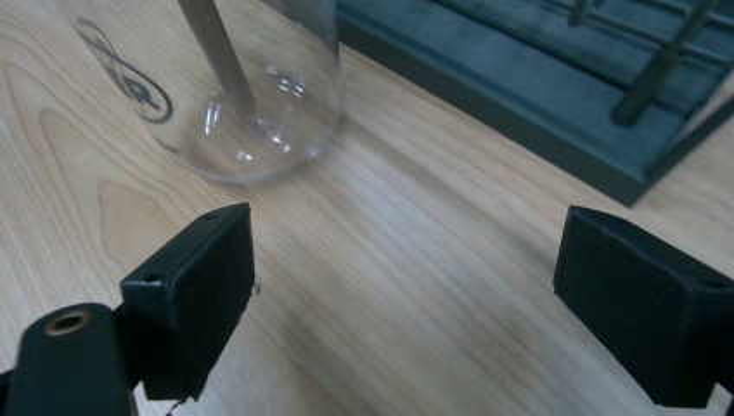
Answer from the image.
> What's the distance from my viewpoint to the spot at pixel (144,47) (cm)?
8.7 centimeters
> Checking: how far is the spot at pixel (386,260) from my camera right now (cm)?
12.4 centimeters
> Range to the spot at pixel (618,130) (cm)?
13.0 centimeters
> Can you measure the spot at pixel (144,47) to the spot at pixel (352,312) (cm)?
8.9 centimeters
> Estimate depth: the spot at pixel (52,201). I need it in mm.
141 millimeters
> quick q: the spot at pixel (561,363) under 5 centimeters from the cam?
no
